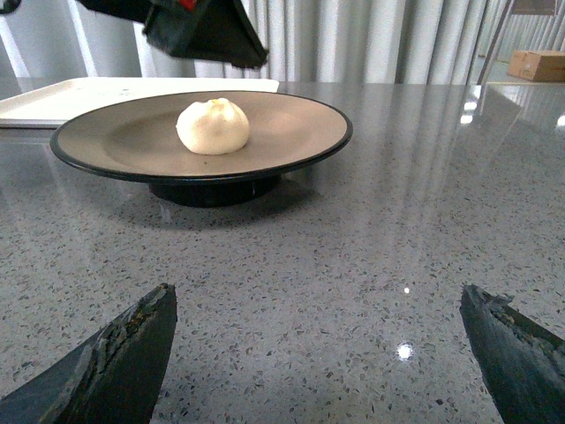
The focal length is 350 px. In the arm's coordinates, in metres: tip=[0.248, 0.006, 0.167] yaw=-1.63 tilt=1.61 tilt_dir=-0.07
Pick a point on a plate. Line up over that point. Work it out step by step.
Plate: pixel (128, 140)
Where the gripper would land: (309, 412)
Offset right in the image ≈ -0.138 m
Offset up in the image ≈ 0.213 m
Image right, in the arm's axes = (cos(yaw), sin(yaw)) = (cos(-1.63), sin(-1.63)) = (-0.059, -0.998)
Image up, in the arm's axes = (-sin(yaw), cos(yaw)) = (0.998, -0.059)
Move = offset right * image right + offset up * image up = -0.138 * (-0.059, -0.998) + 0.213 * (0.998, -0.059) = (0.221, 0.125) m
New position = tip + move = (0.248, 0.006) + (0.221, 0.125) = (0.469, 0.131) m
Length of the move = sqrt(0.221^2 + 0.125^2) = 0.254 m
Lined up before moving (within 0.02 m)? 0.254 >= 0.02, so no
